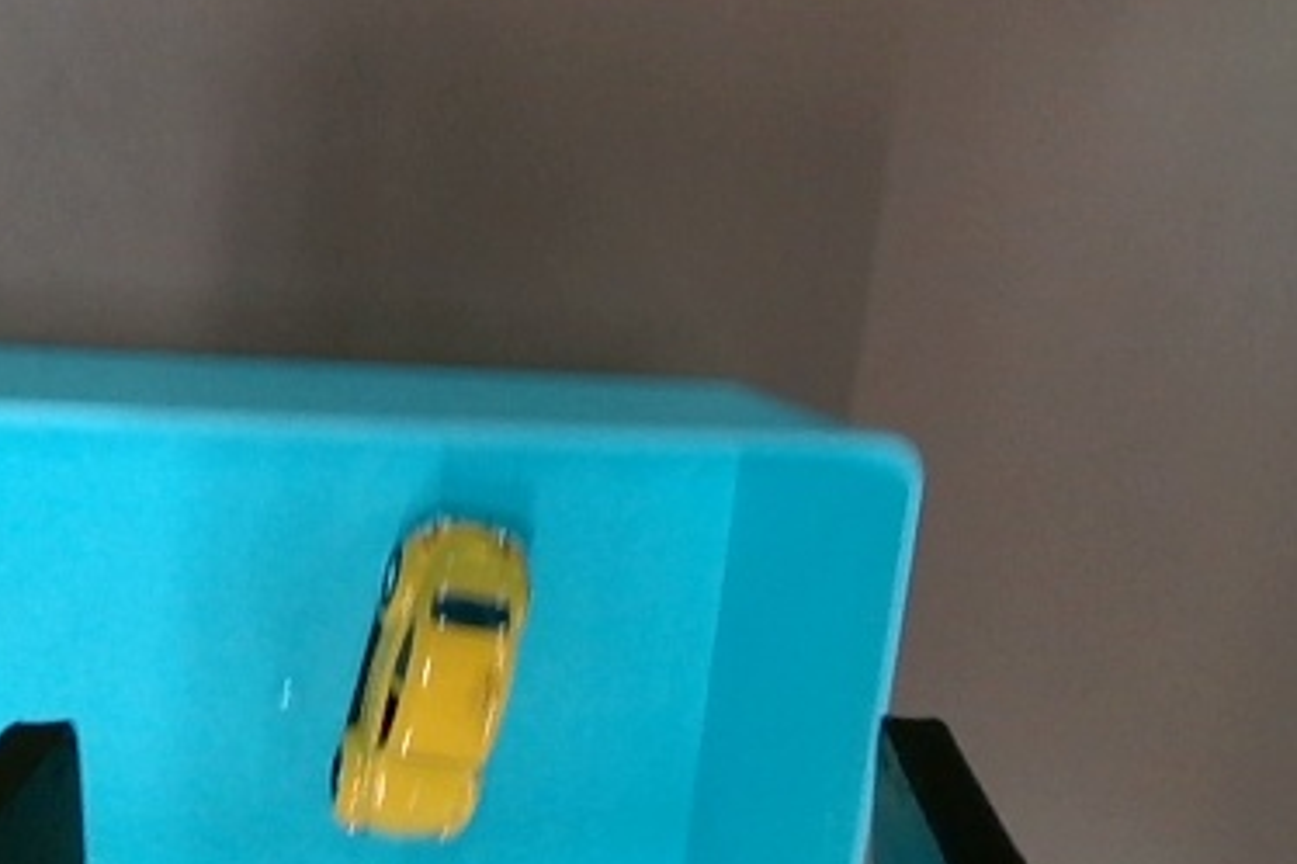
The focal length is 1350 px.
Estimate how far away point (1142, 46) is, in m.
0.50
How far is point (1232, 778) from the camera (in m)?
0.57
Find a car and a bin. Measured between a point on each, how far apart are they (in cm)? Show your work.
Car: at (431, 674), depth ≈ 40.8 cm
Bin: at (279, 404), depth ≈ 34.3 cm
Difference across the image ≈ 9.6 cm
Depth difference = 40.8 - 34.3 = 6.5 cm
Total distance = √(difference across the image² + depth difference²) = √(9.6² + 6.5²) = 11.6 cm
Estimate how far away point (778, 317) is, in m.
0.47
